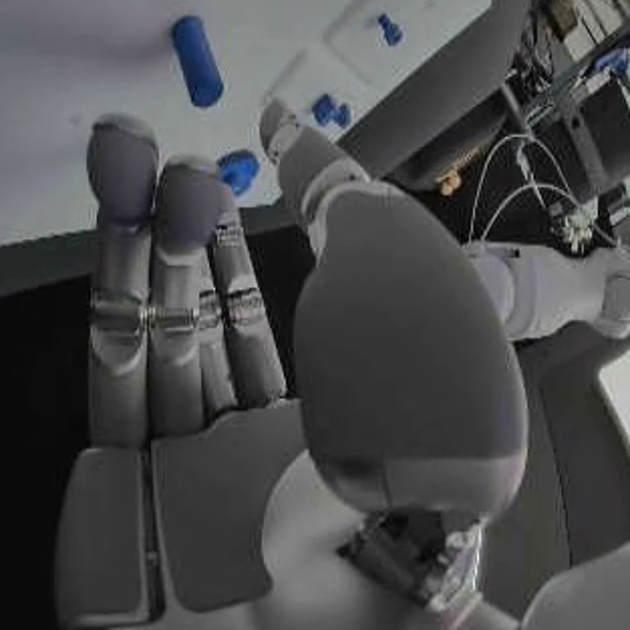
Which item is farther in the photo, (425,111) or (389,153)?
(389,153)

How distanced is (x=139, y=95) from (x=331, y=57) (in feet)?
0.485

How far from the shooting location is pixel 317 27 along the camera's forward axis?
0.456 feet

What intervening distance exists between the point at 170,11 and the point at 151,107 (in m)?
0.058

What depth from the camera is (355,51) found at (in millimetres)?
175

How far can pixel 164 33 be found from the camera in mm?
88

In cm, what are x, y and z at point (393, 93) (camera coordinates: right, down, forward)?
(10.7, -22.1, 28.8)

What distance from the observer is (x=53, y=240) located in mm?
179

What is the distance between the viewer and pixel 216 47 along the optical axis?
117 mm

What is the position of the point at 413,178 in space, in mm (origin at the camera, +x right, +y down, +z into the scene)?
(504, -525, 1222)

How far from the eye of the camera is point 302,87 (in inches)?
7.53

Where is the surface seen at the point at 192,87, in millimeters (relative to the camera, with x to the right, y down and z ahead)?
(-51, -75, 87)

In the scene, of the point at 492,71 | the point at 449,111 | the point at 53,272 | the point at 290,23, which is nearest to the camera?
the point at 290,23

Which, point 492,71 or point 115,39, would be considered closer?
point 115,39

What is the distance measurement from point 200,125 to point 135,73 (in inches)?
2.95

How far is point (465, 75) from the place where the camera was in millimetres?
325

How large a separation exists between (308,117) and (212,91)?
0.565 ft

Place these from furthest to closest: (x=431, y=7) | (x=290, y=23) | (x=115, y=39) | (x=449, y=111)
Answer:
(x=449, y=111), (x=431, y=7), (x=290, y=23), (x=115, y=39)

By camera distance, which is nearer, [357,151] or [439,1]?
[439,1]

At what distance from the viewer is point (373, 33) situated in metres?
0.161

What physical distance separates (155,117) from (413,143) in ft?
1.855

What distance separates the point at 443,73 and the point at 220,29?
0.335 metres

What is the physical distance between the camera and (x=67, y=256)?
8.48 inches
